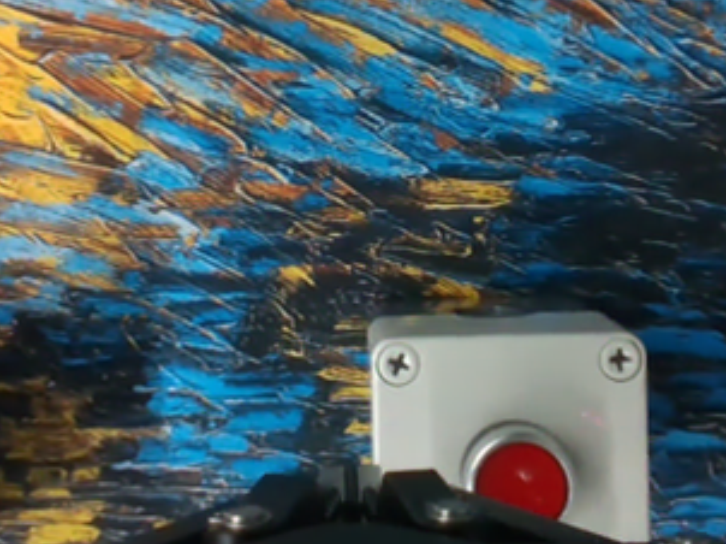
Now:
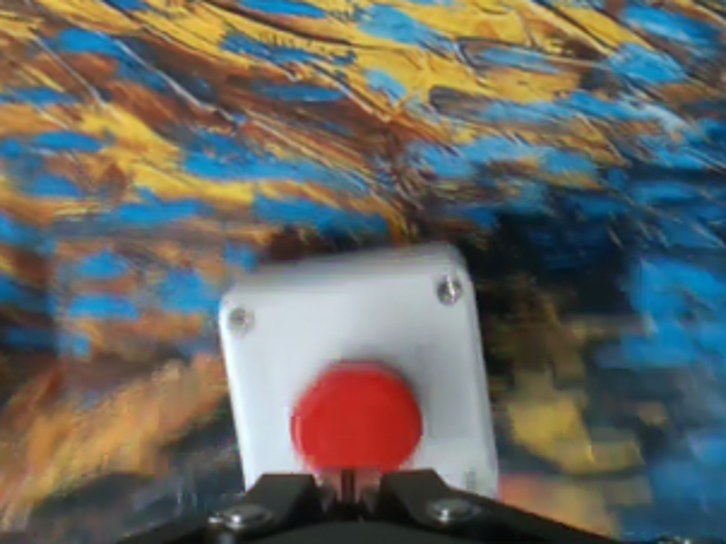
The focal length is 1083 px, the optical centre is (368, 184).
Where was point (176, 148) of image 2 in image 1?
out of view
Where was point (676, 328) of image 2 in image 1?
[189, 431]
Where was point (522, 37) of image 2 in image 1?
[43, 141]
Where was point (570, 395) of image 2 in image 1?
[85, 499]
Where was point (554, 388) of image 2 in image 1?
[68, 491]
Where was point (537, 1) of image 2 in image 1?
[57, 108]
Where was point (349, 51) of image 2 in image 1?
out of view
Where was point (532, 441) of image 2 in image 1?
[46, 543]
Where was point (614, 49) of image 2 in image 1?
[131, 156]
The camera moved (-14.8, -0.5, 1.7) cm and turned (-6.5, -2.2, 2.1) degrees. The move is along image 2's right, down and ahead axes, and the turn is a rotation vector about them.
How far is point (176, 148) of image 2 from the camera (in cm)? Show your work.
In image 1: out of view, so can't triangulate
Depth by eye: about 35.9 cm
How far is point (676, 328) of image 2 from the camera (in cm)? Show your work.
In image 1: (189, 431)
Lens distortion: small
Corrected for the turn = (189, 431) rotated by (6.5, 2.2, -2.1) degrees = (241, 309)
Disparity in x = 241 - 676 = -435 px
Pixels from centre = 241 - 368 = -127 px
Depth = (focal length * move right - pixels from centre * move ahead) / disparity = (1083 * (-14.8) - (-127) * 1.7) / (-435) = (-16028.4 - (-215.9)) / (-435) = -15812.5 / (-435) = 36.4 cm
